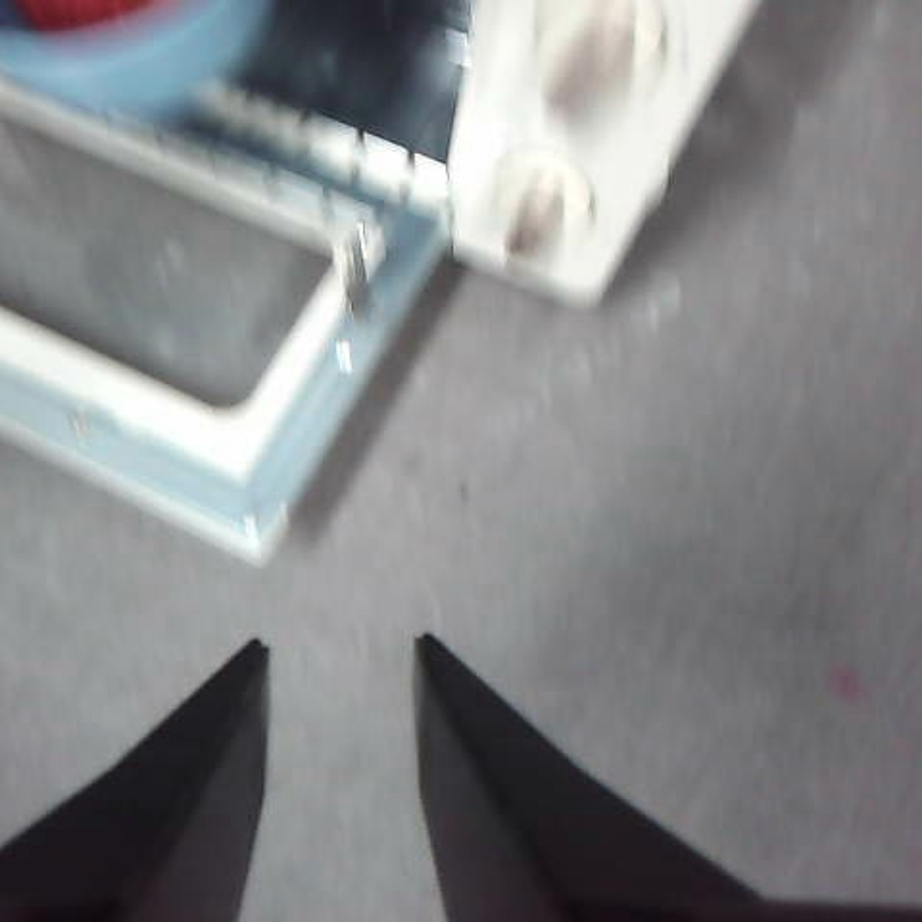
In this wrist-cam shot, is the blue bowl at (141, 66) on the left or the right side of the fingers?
left
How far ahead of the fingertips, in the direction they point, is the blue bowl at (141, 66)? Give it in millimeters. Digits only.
201
